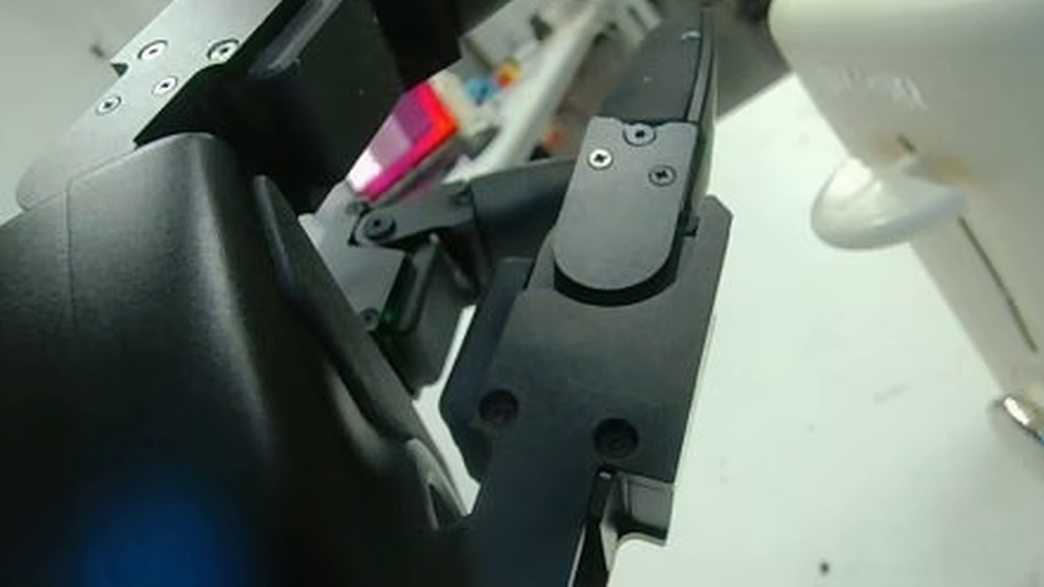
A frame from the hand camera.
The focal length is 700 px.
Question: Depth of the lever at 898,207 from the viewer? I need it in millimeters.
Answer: About 146 mm

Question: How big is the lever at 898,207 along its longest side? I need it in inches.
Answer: About 1.2 in

